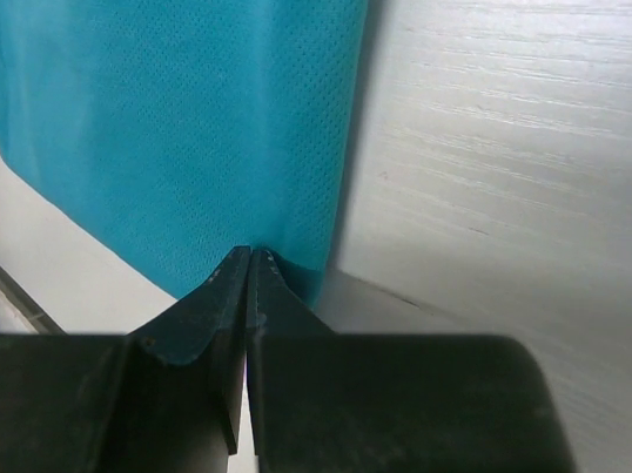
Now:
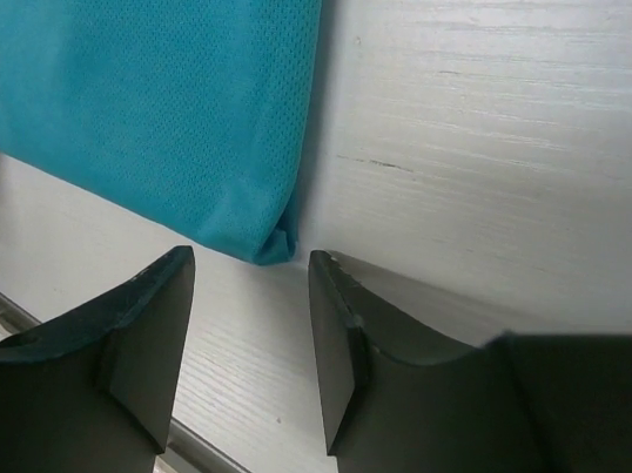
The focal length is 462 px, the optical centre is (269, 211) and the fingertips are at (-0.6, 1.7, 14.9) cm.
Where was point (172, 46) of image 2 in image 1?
[194, 140]
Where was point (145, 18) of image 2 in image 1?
[167, 110]
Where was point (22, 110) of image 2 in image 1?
[52, 164]
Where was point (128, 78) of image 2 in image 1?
[150, 162]
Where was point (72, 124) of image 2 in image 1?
[96, 192]
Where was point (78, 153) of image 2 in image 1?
[102, 217]
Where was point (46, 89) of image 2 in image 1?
[72, 153]
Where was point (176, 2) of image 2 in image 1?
[200, 101]
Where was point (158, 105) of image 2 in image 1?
[181, 195]
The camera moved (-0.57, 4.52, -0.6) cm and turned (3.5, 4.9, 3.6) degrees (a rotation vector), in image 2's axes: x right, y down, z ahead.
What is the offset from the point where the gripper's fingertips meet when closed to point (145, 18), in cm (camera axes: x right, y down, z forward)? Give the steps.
Same point in image 1: (167, 110)
Lens distortion: small
Without the rotation = (167, 110) rotated by (-3.5, -4.9, -3.6) degrees = (121, 145)
Shift in y = 145 - 18 = 127 px
Pixels from centre = 145 - 211 = -66 px
Depth = (focal length × move down - pixels from centre × move ahead) / shift = (462 × 4.52 - (-66) × (-0.6)) / 127 = (2088.24 - 39.6) / 127 = 2048.64 / 127 = 16.1 cm
Right of the camera = (x - centre x) × depth / focal length = (145 - 269) × 16.1 / 462 = -4.3 cm
Down from the camera = (y - centre y) × depth / focal length = (18 - 211) × 16.1 / 462 = -6.7 cm
Offset = (right, down, depth) - fingertips = (-4.3, -6.7, 16.1) - (-0.6, 1.7, 14.9) = (-3.7, -8.4, 1.2) cm
Would the fingertips close on that exact spot? no
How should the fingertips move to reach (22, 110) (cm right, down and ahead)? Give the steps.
Same point in image 1: (52, 164)
Lens distortion: small
Without the rotation = (52, 164) rotated by (-3.5, -4.9, -3.6) degrees = (1, 206)
Shift in y = 206 - 110 = 96 px
Pixels from centre = 206 - 211 = -5 px
Depth = (focal length × move down - pixels from centre × move ahead) / shift = (462 × 4.52 - (-5) × (-0.6)) / 96 = (2088.24 - 3) / 96 = 2085.24 / 96 = 21.7 cm
Right of the camera = (x - centre x) × depth / focal length = (22 - 269) × 21.7 / 462 = -11.6 cm
Down from the camera = (y - centre y) × depth / focal length = (110 - 211) × 21.7 / 462 = -4.7 cm
Offset = (right, down, depth) - fingertips = (-11.6, -4.7, 21.7) - (-0.6, 1.7, 14.9) = (-11.0, -6.4, 6.8) cm
Would the fingertips close on that exact spot? no
